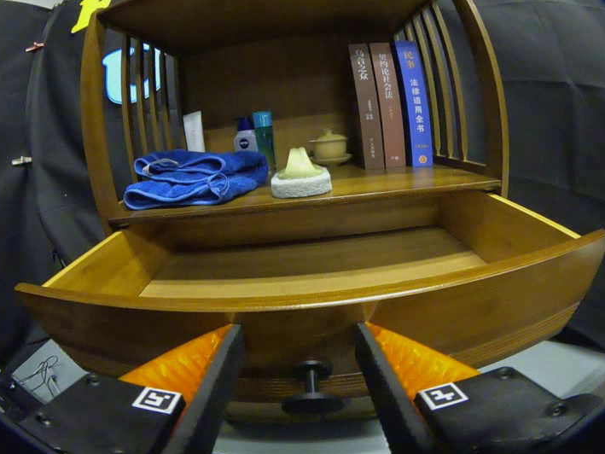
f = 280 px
### Looking at this photo, what's the depth of point (x=456, y=258) in cm?
The depth is 35.1 centimeters.

### which is nearer, point (x=73, y=151) or point (x=296, y=340)
Point (x=296, y=340) is the nearer one.

### How far away from the viewer does point (x=334, y=236) sit in cm?
Somewhere near 45.7 centimeters.

### Let me check the distance from point (x=496, y=53) to point (x=73, y=151). Measure in cm.
It's about 167.3 centimeters.

